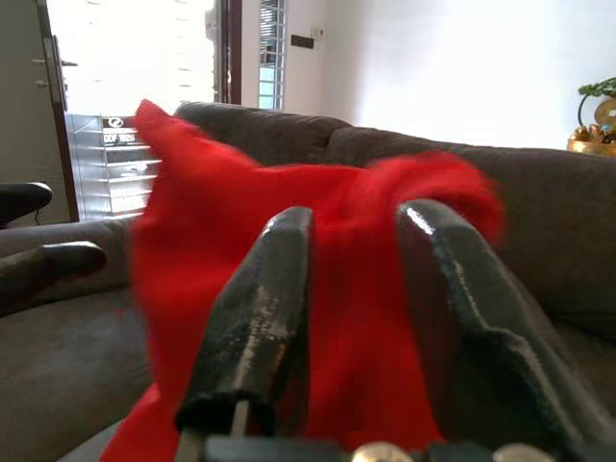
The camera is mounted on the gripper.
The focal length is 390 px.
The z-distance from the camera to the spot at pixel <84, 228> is 1070 mm.
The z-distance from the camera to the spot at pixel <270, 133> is 863 mm.
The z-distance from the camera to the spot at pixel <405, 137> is 732 mm.
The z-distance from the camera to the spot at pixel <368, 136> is 763 mm.
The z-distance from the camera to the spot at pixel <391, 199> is 104 mm.
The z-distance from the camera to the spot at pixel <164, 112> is 212 mm.
